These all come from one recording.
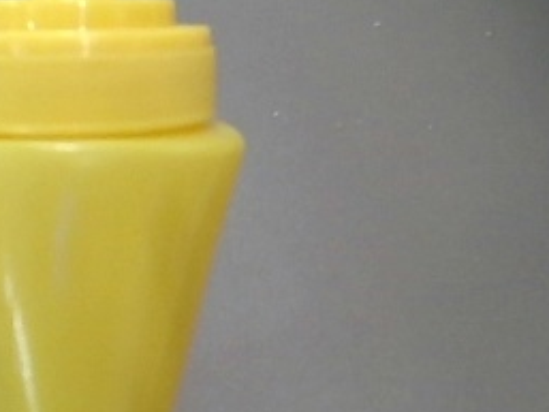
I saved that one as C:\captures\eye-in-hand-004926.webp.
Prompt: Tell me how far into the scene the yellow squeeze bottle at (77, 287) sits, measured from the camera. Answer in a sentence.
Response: Seen from the camera, the yellow squeeze bottle at (77, 287) lies at a depth of 8.8 centimeters.

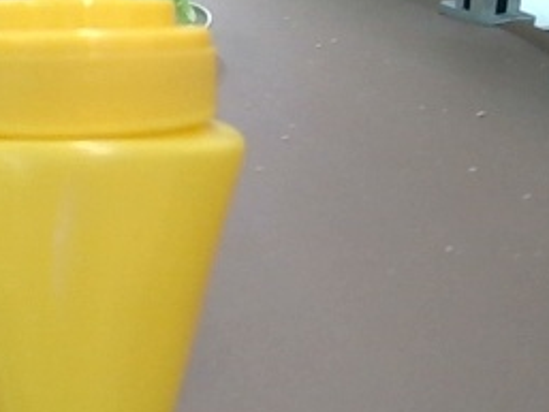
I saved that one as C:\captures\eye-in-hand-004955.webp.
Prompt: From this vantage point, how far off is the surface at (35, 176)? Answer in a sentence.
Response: The surface at (35, 176) lies at roughly 8.9 centimeters from the camera.

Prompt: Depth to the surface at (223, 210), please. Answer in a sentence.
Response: The distance between the lens and the surface at (223, 210) is 10.2 centimeters.

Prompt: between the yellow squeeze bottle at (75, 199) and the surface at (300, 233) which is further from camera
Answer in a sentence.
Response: Between the yellow squeeze bottle at (75, 199) and the surface at (300, 233), the one lying at greater depth is the surface at (300, 233).

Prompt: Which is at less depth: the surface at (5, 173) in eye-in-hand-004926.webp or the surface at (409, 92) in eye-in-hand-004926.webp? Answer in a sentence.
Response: When the surface at (5, 173) in eye-in-hand-004926.webp and the surface at (409, 92) in eye-in-hand-004926.webp are compared by distance to the camera, the closer is the surface at (5, 173) in eye-in-hand-004926.webp.

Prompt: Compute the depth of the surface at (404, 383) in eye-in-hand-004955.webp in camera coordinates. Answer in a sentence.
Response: The surface at (404, 383) in eye-in-hand-004955.webp lies at roughly 29.3 centimeters from the camera.

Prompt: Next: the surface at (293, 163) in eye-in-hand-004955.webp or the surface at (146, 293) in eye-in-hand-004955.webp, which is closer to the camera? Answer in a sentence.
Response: In the comparison between the surface at (293, 163) in eye-in-hand-004955.webp and the surface at (146, 293) in eye-in-hand-004955.webp, the closer to the camera is the surface at (146, 293) in eye-in-hand-004955.webp.

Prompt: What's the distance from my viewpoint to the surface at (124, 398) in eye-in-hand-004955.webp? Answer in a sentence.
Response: Seen from the camera, the surface at (124, 398) in eye-in-hand-004955.webp lies at a depth of 10.0 centimeters.

